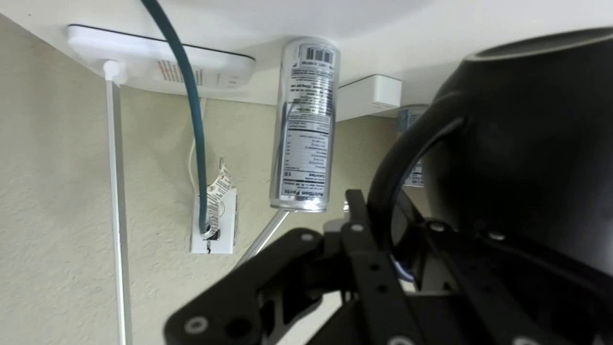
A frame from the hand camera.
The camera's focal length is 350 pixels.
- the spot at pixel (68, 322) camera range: 56 cm.
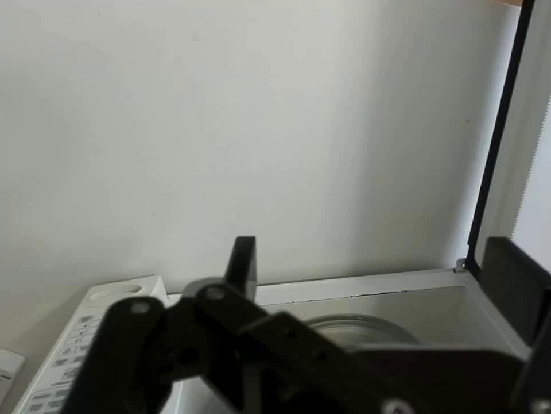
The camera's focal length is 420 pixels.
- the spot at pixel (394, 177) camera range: 52 cm.
